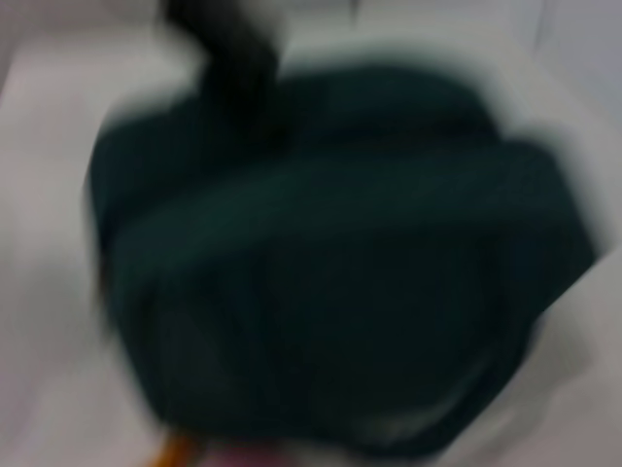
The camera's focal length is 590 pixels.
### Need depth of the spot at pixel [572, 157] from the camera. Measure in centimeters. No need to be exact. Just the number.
47

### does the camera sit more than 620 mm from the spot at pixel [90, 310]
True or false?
False

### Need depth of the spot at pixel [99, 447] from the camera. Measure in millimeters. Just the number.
326

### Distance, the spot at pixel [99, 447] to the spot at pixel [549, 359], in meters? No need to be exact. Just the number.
0.26

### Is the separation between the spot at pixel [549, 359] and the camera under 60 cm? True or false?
True

